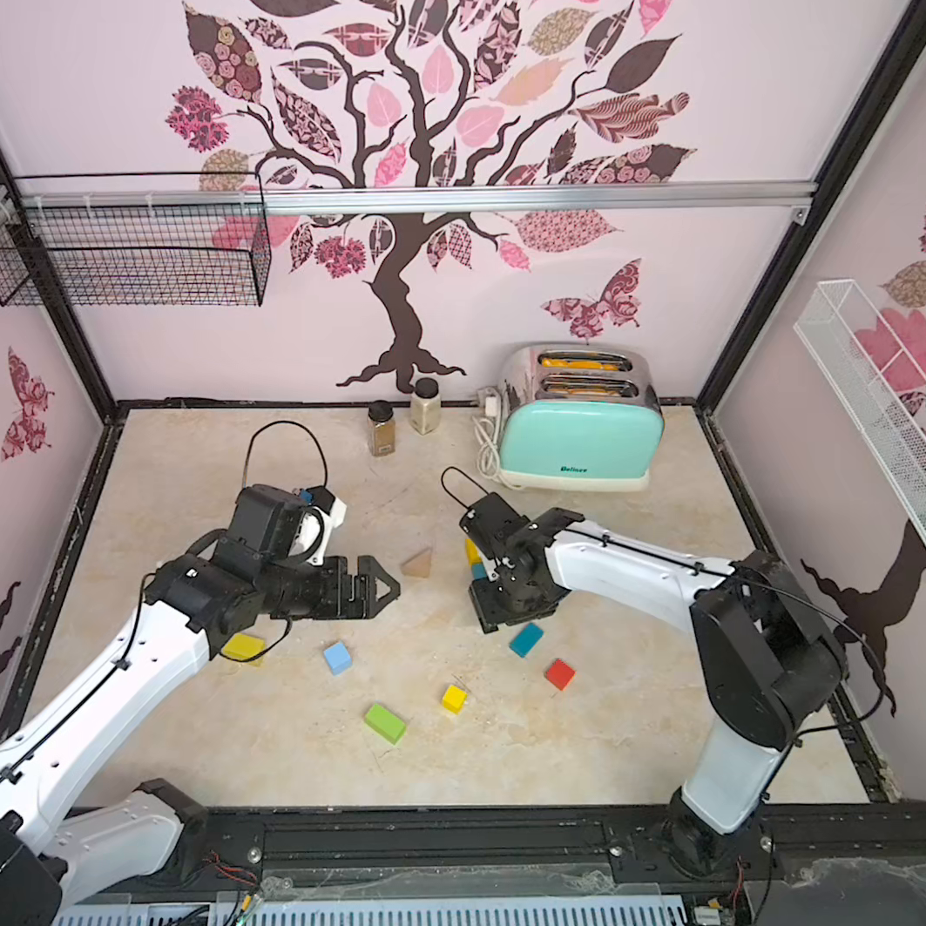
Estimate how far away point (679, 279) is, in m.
1.086
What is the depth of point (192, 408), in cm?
125.0
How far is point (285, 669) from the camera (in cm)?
90.9
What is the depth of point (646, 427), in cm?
100.1
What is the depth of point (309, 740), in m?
0.847
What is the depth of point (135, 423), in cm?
122.4
